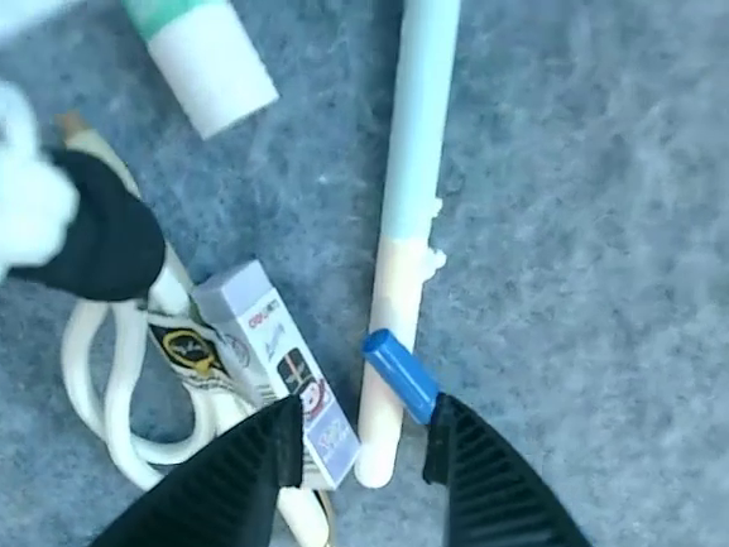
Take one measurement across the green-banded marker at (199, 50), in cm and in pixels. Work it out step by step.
Physical span ≈ 1.9 cm
Edges: (160, 72), (242, 27)
Span in the image = √((242 - 160)² + (72 - 27)²) = 94 px
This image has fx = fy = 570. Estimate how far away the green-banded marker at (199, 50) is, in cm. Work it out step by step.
Depth = focal length × physical span / span in the image = 570 × 1.9 / 94 = 11.5 cm
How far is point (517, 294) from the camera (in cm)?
15.1
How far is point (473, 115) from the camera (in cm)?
13.7
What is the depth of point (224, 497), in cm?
9.5
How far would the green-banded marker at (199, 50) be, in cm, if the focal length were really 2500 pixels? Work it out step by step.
Depth = focal length × physical span / span in the image = 2500 × 1.9 / 94 = 50.5 cm
